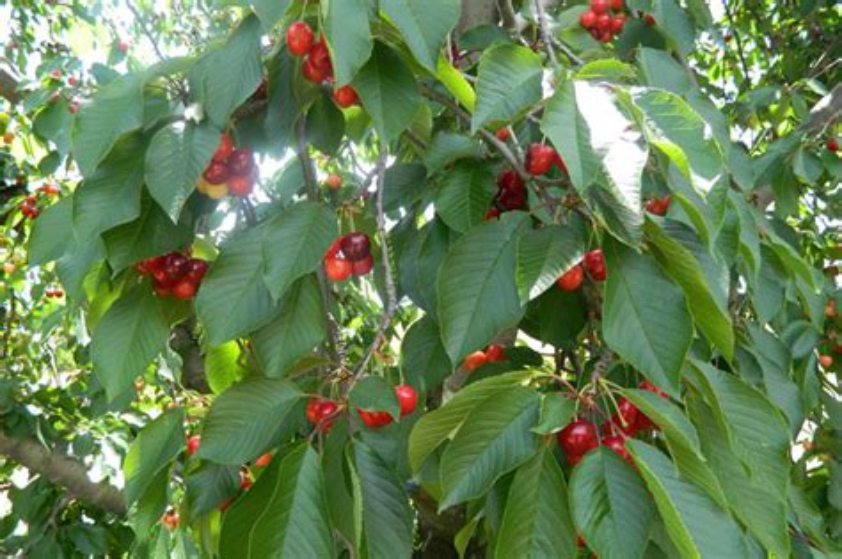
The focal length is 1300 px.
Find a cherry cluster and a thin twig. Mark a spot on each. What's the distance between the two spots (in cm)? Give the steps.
Cherry cluster: at (370, 419), depth ~ 86.7 cm
Thin twig: at (320, 270), depth ~ 93.4 cm
Offset in the image plane ~ 10.7 cm
Depth offset = 93.4 - 86.7 = 6.7 cm
Total distance = sqrt(offset in the image plane**2 + depth offset**2) = sqrt(10.7**2 + 6.7**2) = 12.6 cm
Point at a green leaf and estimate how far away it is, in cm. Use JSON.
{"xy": [645, 316], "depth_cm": 79.2}
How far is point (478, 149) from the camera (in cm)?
94.8
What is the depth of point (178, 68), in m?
0.88
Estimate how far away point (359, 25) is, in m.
0.78
